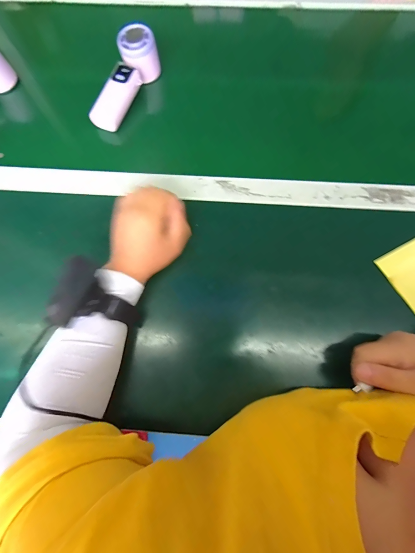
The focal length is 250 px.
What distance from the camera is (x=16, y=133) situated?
2.395 ft

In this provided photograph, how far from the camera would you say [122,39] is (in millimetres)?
401

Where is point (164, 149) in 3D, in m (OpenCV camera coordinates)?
(-0.138, -0.412, 0.825)

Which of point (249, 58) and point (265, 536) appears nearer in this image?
point (265, 536)

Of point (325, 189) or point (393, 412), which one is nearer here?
point (393, 412)

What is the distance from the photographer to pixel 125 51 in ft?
1.310

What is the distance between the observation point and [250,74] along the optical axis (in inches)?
24.79

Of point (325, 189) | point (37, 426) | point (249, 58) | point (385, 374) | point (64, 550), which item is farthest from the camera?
point (249, 58)

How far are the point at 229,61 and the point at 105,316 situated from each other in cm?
68.2

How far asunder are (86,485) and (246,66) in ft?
2.647

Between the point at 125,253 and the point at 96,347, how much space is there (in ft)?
0.347

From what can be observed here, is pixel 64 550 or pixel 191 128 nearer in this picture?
pixel 64 550

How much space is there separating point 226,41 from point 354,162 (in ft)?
1.988

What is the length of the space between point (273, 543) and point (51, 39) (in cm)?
130.7

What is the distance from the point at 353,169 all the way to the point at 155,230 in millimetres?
940

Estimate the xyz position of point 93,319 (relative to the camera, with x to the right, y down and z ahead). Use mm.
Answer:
(-120, 45, 266)

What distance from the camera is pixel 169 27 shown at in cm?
59.8

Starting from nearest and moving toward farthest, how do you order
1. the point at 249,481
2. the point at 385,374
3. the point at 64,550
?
the point at 64,550
the point at 249,481
the point at 385,374

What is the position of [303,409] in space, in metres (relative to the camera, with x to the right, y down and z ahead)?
(0.087, 0.122, 0.233)

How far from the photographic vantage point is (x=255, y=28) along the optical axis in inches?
21.60

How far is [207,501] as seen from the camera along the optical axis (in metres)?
0.149

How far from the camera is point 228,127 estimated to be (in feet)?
2.451

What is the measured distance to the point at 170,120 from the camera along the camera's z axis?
766 mm
